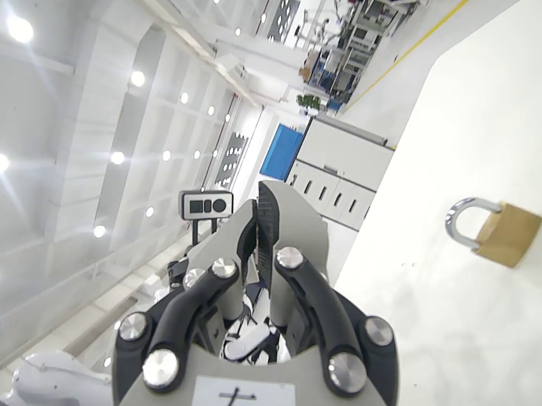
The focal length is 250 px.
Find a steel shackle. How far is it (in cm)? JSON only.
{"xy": [470, 202], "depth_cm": 17.0}
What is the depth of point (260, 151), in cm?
603.5
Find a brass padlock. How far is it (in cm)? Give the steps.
Position in the image: (505, 237)
Edges: (479, 255), (500, 202)
Apparent span = √((500 − 479)² + (255 − 202)²) = 57 px
Physical span ≈ 4.1 cm
Distance = focal length × physical span / apparent span = 250 × 4.1 / 57 = 18.0 cm
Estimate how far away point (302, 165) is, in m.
2.059
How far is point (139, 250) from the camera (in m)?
5.306
